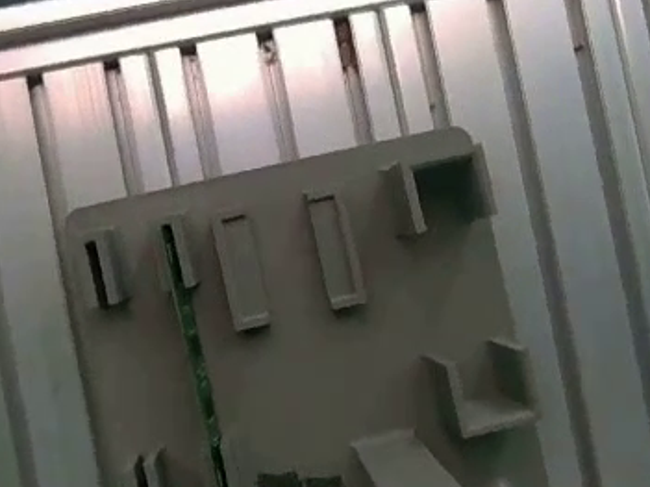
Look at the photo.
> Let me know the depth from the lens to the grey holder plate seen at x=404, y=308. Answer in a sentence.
From the viewpoint of this photo, the grey holder plate seen at x=404, y=308 is 37 cm away.
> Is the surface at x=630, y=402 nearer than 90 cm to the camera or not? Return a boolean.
True
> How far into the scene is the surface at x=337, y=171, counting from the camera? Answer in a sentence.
Seen from the camera, the surface at x=337, y=171 lies at a depth of 36 cm.
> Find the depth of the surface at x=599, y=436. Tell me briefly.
The surface at x=599, y=436 sits 38 cm from the camera.
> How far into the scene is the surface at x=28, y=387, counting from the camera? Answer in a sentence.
From where the picture was taken, the surface at x=28, y=387 is about 35 cm away.
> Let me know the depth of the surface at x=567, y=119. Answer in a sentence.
The surface at x=567, y=119 lies at roughly 38 cm from the camera.
